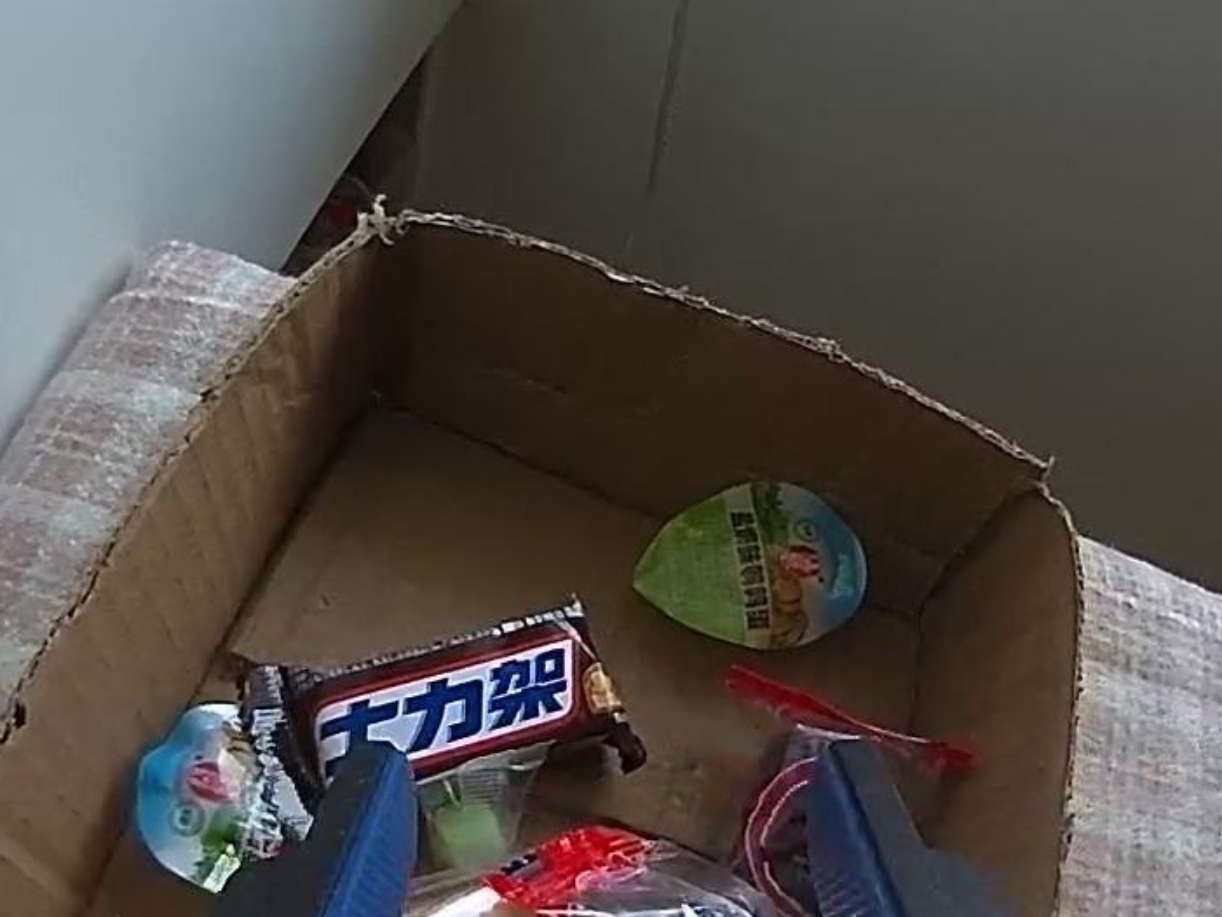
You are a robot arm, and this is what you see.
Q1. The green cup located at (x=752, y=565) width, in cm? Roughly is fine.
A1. 5

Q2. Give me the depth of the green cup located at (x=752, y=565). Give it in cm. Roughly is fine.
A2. 24

